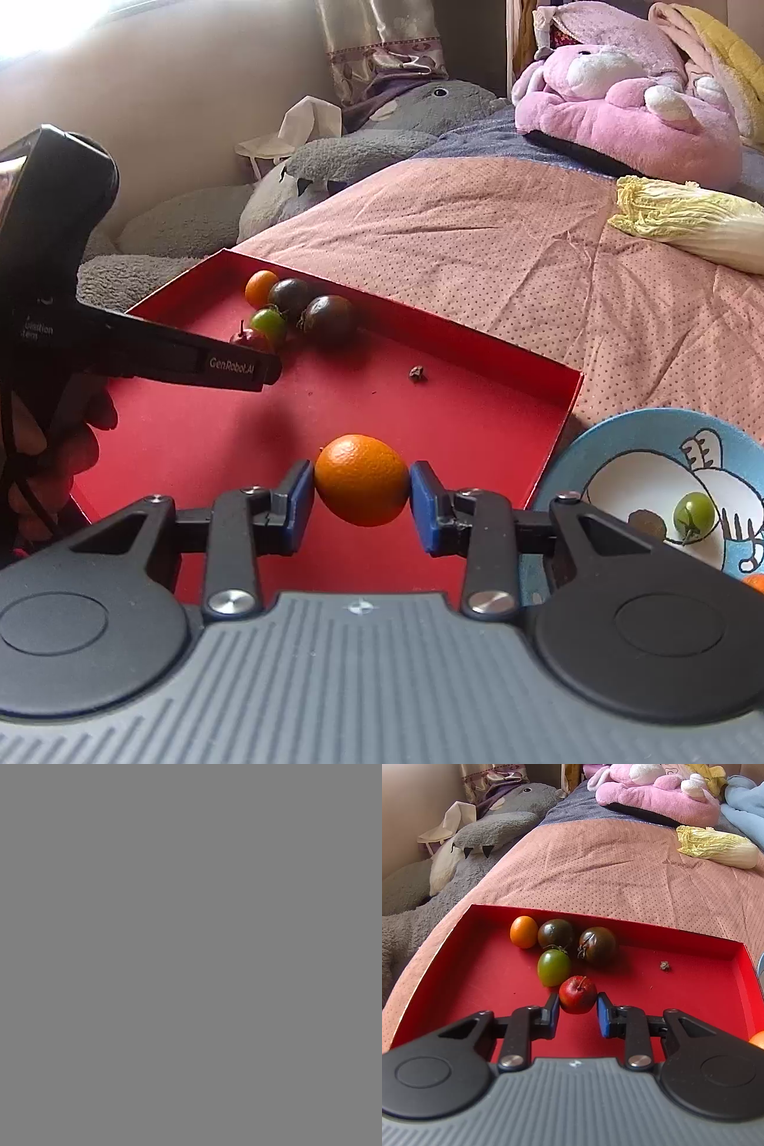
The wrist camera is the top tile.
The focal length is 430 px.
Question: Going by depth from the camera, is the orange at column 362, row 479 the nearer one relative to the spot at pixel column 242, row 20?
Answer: yep

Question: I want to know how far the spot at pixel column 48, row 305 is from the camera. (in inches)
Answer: 4 in

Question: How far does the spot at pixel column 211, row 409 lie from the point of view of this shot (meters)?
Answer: 0.29 m

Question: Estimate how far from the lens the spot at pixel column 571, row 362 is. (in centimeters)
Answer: 30 cm

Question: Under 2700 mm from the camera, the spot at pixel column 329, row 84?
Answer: yep

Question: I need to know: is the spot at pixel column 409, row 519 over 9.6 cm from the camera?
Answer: yep

